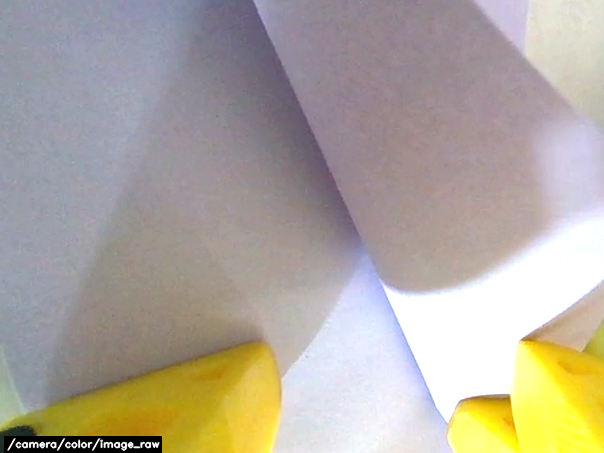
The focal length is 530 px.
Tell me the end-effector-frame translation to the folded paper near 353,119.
left by 0.6 centimetres; up by 4.4 centimetres; forward by 0.7 centimetres
